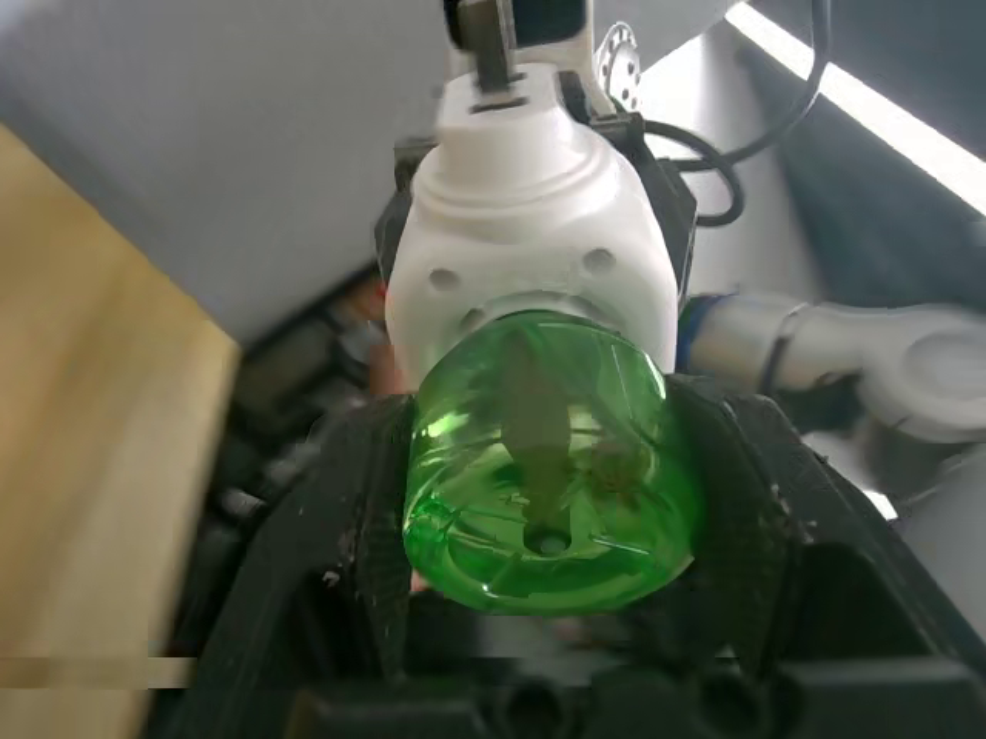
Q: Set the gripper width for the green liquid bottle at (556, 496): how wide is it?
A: 3.9 centimeters.
